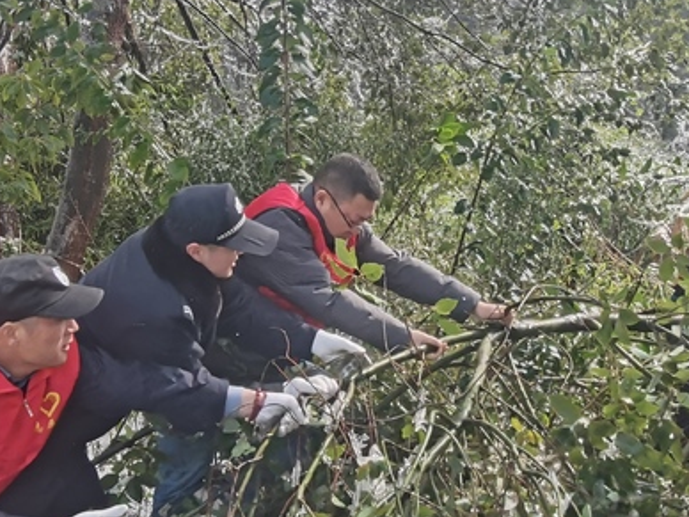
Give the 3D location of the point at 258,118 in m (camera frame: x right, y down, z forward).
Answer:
(-0.50, -0.84, 5.29)

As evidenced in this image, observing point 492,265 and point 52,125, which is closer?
point 52,125

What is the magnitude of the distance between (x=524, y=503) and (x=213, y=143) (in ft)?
14.0

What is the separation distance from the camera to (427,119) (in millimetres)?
5700

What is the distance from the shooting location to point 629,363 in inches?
91.2

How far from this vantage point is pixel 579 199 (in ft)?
15.2

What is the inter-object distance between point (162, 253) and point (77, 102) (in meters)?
1.27

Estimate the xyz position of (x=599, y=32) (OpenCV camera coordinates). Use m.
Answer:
(1.38, -1.22, 4.65)

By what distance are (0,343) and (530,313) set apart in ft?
4.91

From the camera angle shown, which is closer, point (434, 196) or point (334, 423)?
point (334, 423)

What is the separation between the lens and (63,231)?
17.6 ft

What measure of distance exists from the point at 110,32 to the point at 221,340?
2.79m

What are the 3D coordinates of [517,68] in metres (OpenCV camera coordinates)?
(0.88, -0.96, 4.39)

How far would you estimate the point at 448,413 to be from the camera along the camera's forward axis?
205 cm

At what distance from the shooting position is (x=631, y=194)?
529 centimetres

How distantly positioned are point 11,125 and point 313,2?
8.67ft

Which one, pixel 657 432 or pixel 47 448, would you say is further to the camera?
pixel 47 448

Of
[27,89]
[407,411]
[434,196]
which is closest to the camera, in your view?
[407,411]

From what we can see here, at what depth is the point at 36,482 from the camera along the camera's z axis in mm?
2692

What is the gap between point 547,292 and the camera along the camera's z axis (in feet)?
8.27

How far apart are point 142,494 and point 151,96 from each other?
7.76 feet

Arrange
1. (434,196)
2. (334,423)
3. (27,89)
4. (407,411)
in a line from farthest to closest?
(434,196) > (27,89) > (407,411) > (334,423)

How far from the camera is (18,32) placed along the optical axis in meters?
3.82
